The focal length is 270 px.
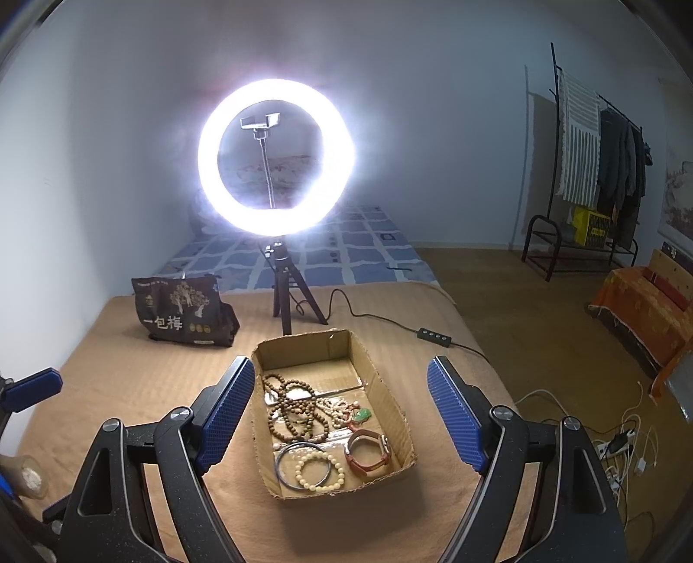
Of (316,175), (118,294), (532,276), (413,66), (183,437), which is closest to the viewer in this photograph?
(183,437)

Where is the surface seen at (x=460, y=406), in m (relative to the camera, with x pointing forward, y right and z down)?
(0.078, 0.040, 0.040)

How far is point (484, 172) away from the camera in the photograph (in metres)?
1.517

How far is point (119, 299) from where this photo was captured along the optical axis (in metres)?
0.597

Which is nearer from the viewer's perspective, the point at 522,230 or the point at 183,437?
the point at 183,437

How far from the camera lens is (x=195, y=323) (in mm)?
460

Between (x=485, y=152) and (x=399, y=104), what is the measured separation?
665 millimetres

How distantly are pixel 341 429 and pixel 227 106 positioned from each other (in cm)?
50.4

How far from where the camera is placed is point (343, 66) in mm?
1178

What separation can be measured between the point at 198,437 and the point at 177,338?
0.510 metres

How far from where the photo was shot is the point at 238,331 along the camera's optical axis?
20.80 inches

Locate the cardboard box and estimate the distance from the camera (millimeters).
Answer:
(392, 401), 310 millimeters

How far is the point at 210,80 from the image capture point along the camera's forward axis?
103.8 centimetres

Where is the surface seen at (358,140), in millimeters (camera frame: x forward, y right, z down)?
(1433, 108, -887)

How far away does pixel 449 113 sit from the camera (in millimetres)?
1327

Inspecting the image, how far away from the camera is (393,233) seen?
1.118 m

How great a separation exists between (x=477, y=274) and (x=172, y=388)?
61.25 inches

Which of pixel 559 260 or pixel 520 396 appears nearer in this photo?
pixel 520 396
